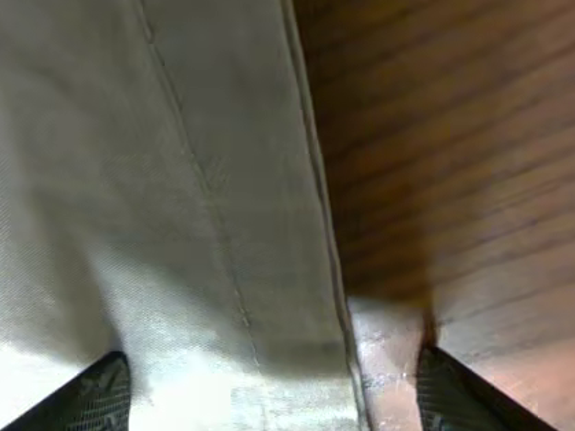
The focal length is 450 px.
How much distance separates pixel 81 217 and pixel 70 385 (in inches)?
1.15

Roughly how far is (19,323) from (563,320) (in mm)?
111

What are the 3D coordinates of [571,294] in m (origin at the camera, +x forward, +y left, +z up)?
(0.088, -0.056, -0.015)

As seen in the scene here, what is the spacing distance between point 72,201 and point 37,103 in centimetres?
1.7

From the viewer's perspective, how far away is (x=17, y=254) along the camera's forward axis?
8.3 centimetres

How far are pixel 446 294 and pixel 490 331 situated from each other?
0.014 m

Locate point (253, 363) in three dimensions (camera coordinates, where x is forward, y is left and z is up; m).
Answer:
(0.095, 0.007, -0.032)

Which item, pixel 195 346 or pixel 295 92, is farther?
pixel 195 346

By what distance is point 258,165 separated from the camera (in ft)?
0.251

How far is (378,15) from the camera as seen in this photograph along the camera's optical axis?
0.067 meters

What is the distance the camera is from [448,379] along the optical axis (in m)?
0.080

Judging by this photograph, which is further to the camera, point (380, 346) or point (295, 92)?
point (380, 346)

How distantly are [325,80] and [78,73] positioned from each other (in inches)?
1.54

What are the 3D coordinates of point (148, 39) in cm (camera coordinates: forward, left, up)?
(6.8, 2.1, 2.7)

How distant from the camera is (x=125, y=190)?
0.255 ft

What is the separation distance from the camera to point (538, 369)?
0.096 metres

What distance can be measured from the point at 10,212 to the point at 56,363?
0.036 m

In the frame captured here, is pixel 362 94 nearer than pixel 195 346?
Yes

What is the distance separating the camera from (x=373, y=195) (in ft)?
0.259

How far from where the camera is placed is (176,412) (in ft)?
0.330

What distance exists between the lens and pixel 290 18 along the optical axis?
0.067 m
